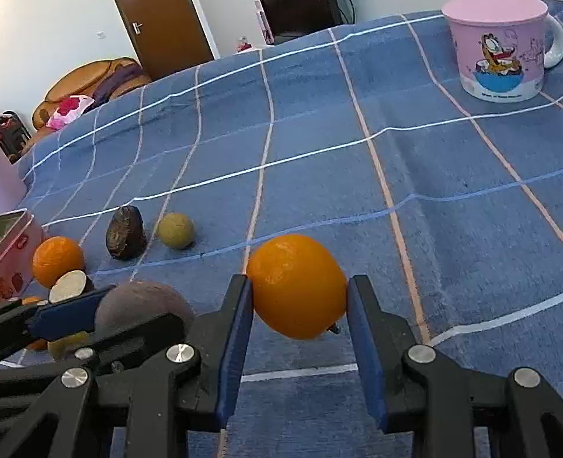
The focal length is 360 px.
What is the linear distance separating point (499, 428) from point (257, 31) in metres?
3.075

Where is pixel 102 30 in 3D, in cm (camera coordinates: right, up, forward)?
(-212.6, 223.9, 332.4)

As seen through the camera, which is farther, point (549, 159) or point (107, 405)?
point (549, 159)

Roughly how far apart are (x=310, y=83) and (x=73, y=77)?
3.950 meters

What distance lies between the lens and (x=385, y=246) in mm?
184

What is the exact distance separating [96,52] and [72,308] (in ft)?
14.345

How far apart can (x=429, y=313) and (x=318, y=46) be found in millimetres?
333

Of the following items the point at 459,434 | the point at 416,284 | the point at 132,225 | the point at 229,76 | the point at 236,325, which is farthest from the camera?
the point at 229,76

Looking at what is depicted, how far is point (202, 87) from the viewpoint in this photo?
0.409m

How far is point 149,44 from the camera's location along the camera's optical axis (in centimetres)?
367.1

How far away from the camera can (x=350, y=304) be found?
109 millimetres

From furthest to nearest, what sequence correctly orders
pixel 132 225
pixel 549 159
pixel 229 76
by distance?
1. pixel 229 76
2. pixel 132 225
3. pixel 549 159

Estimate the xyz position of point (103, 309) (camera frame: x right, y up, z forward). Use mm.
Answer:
(-82, -39, 149)

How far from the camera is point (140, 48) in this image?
11.978ft

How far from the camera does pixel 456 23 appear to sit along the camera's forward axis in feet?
0.790

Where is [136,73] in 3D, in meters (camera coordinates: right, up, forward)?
(-1.503, 1.546, 3.199)

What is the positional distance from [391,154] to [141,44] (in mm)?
4364

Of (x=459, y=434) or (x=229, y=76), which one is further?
(x=229, y=76)

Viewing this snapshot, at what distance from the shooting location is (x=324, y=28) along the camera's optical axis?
1507 millimetres

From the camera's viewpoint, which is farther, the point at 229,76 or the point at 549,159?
the point at 229,76

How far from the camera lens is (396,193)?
0.209 m

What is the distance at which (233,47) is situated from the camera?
134.28 inches

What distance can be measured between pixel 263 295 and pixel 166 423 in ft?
0.215
